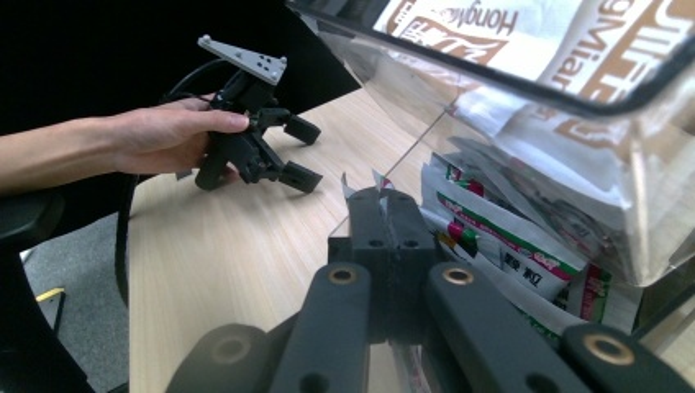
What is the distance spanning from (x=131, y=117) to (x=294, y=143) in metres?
0.189

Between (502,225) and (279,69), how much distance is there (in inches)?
11.06

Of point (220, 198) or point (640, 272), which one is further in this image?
point (220, 198)

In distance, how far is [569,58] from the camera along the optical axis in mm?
79

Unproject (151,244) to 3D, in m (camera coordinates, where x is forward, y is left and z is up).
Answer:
(0.366, 0.201, -0.050)

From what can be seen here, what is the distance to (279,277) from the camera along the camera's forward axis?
0.968 feet

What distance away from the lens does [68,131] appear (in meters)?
0.319

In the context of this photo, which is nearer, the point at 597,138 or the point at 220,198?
the point at 597,138

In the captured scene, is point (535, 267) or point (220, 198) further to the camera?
point (220, 198)

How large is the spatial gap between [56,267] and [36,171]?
162.4cm

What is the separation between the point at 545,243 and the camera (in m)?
0.126

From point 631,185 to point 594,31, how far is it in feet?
0.115

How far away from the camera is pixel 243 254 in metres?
0.324

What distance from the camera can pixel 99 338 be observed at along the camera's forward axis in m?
1.213

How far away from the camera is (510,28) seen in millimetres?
92

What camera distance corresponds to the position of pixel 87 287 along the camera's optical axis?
4.653 feet

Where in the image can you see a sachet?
(377, 180)

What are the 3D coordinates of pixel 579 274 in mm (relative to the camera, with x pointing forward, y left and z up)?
(133, -87, -29)
